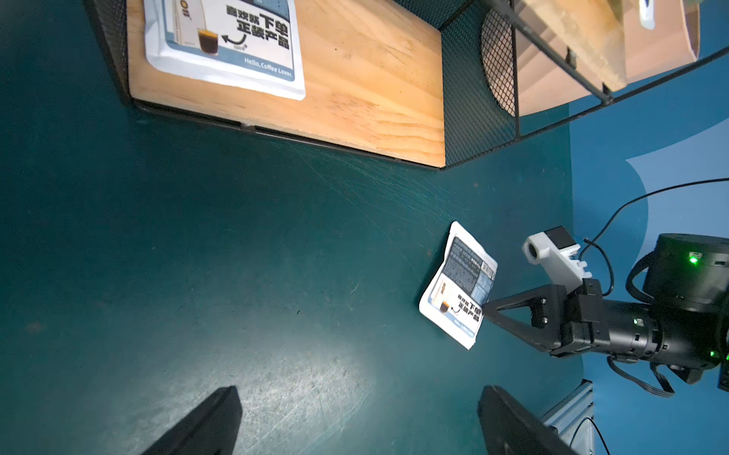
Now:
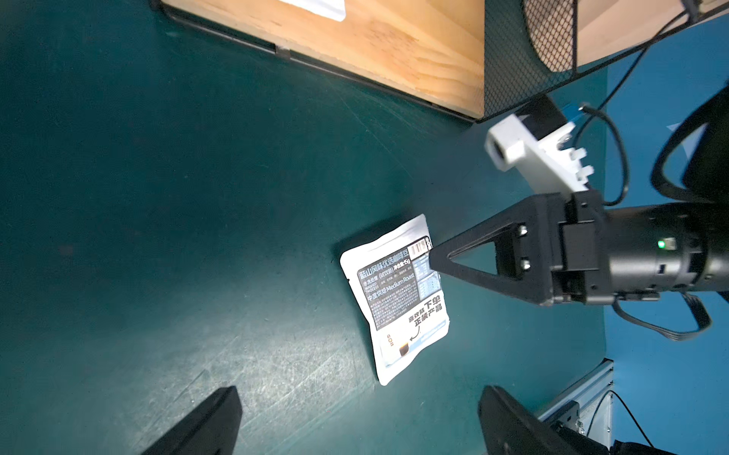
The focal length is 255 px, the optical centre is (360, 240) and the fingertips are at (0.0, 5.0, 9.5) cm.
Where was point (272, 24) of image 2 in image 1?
[236, 107]
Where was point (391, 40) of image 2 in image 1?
[352, 108]
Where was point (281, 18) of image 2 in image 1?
[245, 102]
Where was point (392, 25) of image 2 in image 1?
[353, 95]
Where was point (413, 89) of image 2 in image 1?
[374, 149]
